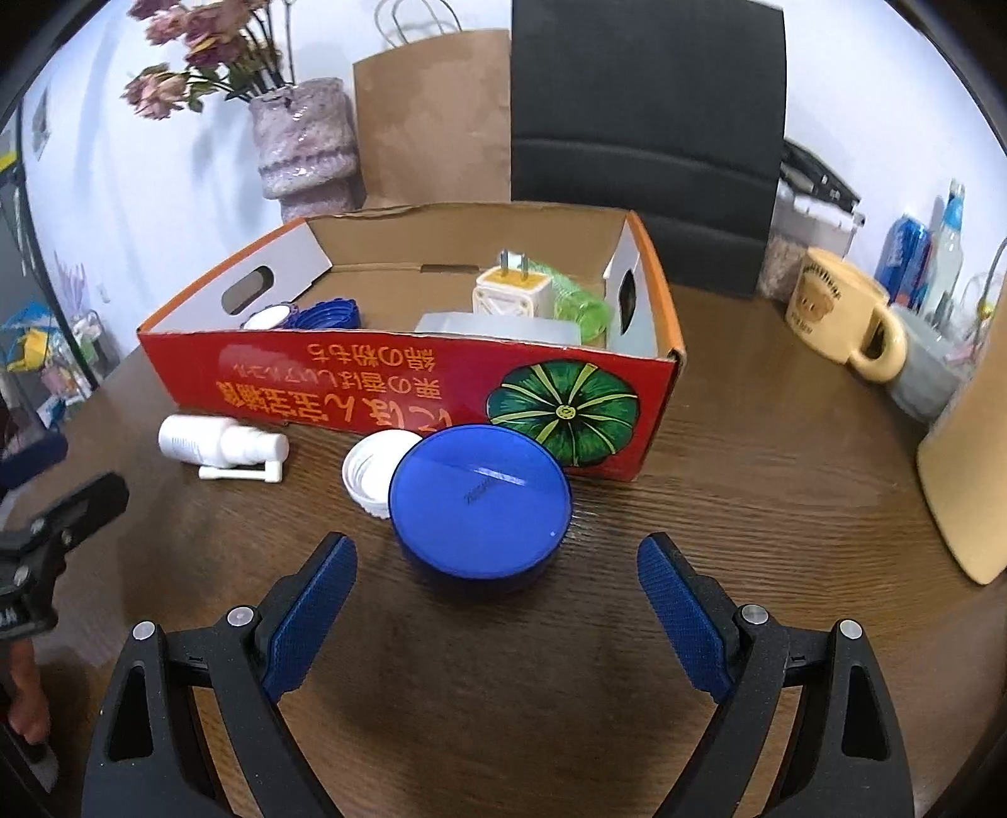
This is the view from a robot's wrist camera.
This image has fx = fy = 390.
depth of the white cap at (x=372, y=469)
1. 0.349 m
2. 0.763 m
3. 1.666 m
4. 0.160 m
4
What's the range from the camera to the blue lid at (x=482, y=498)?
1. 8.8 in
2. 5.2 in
2
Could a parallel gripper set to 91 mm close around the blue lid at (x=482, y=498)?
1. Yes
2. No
1
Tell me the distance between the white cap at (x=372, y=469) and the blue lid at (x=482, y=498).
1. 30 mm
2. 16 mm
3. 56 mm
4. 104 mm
3
